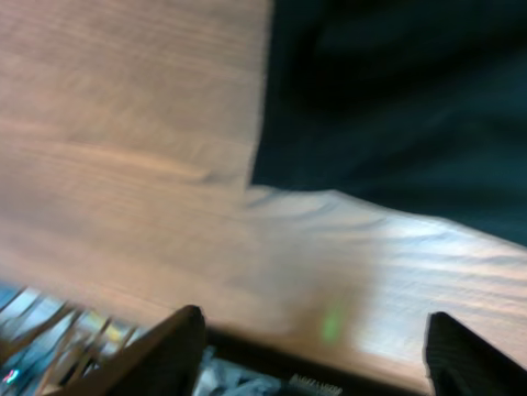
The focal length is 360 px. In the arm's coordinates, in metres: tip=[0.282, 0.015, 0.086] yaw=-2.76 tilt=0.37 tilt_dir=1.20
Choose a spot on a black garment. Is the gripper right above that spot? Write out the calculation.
Black garment: at (471, 110)
Spot straight below the gripper: (368, 143)
Offset right in the image ≈ 0.039 m
Offset up in the image ≈ 0.022 m
Image right, in the arm's axes = (cos(yaw), sin(yaw)) = (cos(-2.76), sin(-2.76)) = (-0.928, -0.372)
Image up, in the arm's axes = (-sin(yaw), cos(yaw)) = (0.372, -0.928)
Move = offset right × image right + offset up × image up = 0.039 × (-0.928, -0.372) + 0.022 × (0.372, -0.928) = (-0.028, -0.035) m
Target = tip + move = (0.282, 0.015) + (-0.028, -0.035) = (0.254, -0.020) m
Distance to move = √((-0.028)² + (-0.035)²) = 0.045 m
Lined up (within 0.02 m)? 0.045 ≥ 0.02, so no
